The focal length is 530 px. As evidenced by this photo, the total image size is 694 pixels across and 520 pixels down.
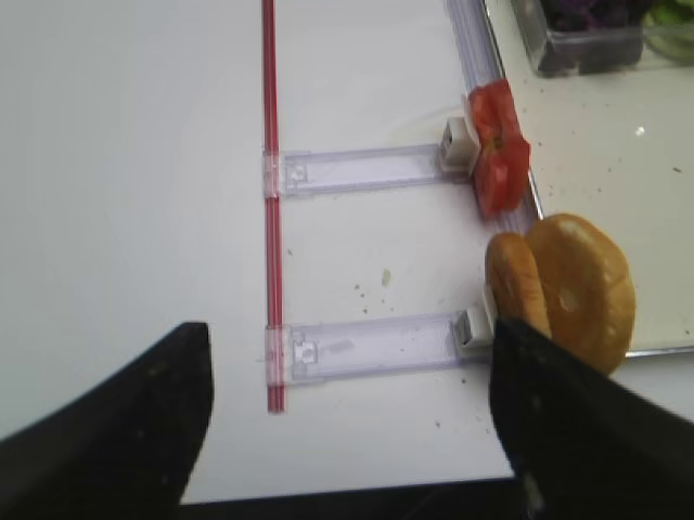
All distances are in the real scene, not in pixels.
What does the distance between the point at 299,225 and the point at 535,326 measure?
0.183m

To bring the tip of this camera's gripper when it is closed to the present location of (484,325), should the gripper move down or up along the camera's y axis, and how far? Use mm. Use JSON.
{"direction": "down", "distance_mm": 24}

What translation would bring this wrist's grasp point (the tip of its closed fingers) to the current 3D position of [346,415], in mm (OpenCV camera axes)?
(-2, 84, 209)

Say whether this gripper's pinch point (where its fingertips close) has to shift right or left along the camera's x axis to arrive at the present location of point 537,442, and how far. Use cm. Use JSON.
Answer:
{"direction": "right", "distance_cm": 3.3}

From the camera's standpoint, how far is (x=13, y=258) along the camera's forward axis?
1.239 feet

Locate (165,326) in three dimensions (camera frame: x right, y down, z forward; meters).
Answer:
(-0.122, 0.061, 0.355)

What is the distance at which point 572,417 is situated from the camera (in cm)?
8.2

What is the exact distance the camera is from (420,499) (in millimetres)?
318

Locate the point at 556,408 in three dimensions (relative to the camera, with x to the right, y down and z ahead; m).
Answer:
(0.034, 0.028, 0.088)

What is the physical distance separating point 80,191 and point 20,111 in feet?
0.327

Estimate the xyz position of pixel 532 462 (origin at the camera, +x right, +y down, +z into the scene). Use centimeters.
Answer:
(3.4, 4.2, 9.9)

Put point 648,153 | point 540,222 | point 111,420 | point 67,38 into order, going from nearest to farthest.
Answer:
point 111,420, point 540,222, point 648,153, point 67,38

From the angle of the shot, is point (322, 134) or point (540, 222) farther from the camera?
point (322, 134)

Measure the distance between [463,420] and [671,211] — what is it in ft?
0.699

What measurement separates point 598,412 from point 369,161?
0.339 m

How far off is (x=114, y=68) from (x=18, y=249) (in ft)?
0.557

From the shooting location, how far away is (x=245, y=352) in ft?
1.137

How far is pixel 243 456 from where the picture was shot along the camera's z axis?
322mm

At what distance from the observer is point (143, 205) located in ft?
1.291

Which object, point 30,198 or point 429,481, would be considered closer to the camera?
point 429,481

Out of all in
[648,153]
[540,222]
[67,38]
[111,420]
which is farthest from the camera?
[67,38]

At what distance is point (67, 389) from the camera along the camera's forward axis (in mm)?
339

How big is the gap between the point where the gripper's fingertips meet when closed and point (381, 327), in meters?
0.234

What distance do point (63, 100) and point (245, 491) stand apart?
335 millimetres

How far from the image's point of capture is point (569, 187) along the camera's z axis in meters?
0.392

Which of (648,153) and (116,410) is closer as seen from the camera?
(116,410)

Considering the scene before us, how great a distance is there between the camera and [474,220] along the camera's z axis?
384 millimetres
